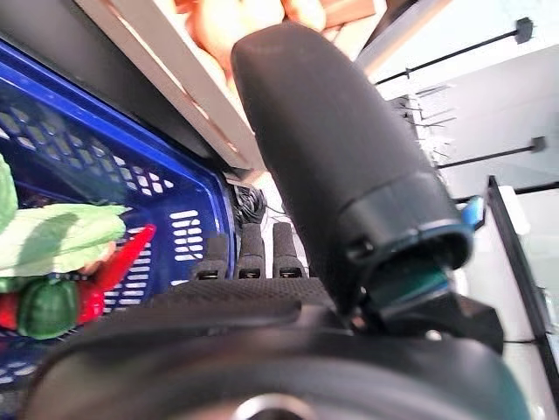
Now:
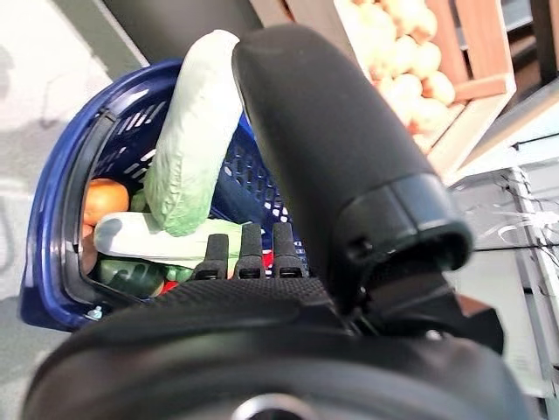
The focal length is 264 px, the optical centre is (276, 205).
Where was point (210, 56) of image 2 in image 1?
out of view
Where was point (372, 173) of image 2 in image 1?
on the gripper
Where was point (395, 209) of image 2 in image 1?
on the gripper
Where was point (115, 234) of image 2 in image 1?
out of view
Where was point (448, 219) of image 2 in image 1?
on the gripper
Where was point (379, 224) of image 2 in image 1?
on the gripper
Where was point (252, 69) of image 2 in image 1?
on the gripper
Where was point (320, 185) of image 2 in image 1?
on the gripper
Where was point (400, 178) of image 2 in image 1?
on the gripper
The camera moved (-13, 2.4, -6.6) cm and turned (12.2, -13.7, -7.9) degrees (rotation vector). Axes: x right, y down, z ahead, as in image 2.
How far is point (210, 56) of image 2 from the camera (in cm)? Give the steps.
Match in image 1: out of view, so can't triangulate
Estimated depth: about 26.3 cm
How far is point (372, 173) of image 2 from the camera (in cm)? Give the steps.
Match in image 1: it moves with the camera, so can't triangulate
Estimated depth: about 5.5 cm
